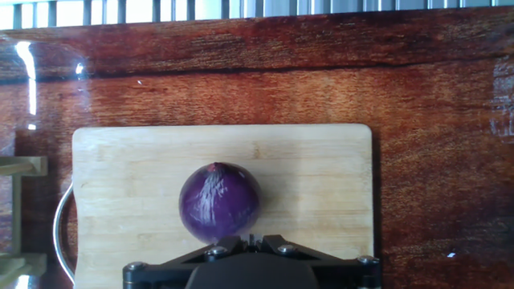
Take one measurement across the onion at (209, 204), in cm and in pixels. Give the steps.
Physical size ≈ 8.2 cm
Endpoints: (180, 214), (259, 187)
Apparent size = √((259 − 180)² + (214 − 187)²) = 83 px
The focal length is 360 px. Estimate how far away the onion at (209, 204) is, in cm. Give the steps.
Depth = focal length × physical size / apparent size = 360 × 8.2 / 83 = 35.6 cm
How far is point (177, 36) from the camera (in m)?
0.426
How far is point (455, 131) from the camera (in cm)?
43.4
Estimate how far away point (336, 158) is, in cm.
41.3
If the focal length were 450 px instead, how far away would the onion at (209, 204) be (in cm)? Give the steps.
Depth = focal length × physical size / apparent size = 450 × 8.2 / 83 = 44.5 cm
